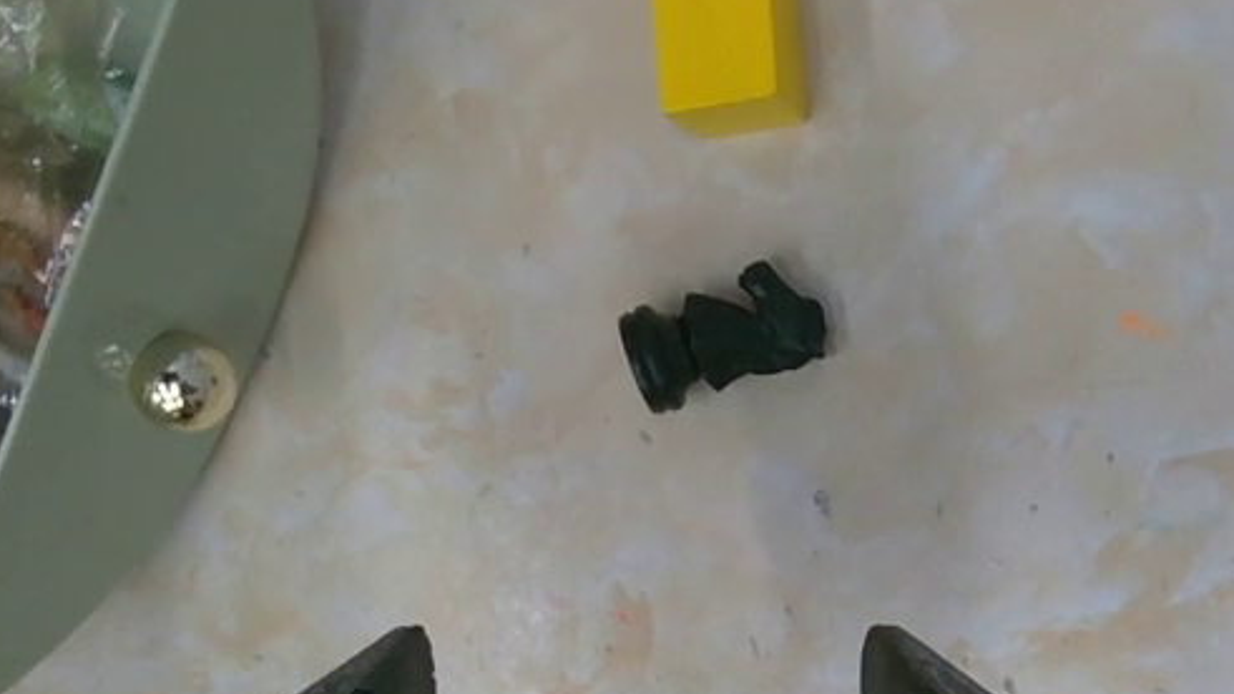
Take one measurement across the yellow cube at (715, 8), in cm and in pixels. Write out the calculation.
Physical span ≈ 2.9 cm
Edges: (657, 13), (797, 2)
Span in pixels = √((797 − 657)² + (13 − 2)²) = 140 px
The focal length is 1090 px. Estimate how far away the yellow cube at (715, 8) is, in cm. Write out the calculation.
Depth = focal length × physical span / span in pixels = 1090 × 2.9 / 140 = 22.6 cm
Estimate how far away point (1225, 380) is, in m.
0.21
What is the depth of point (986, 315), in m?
0.23
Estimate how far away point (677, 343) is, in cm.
23.2
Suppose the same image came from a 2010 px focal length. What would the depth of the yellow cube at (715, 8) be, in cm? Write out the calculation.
Depth = focal length × physical span / span in pixels = 2010 × 2.9 / 140 = 41.6 cm
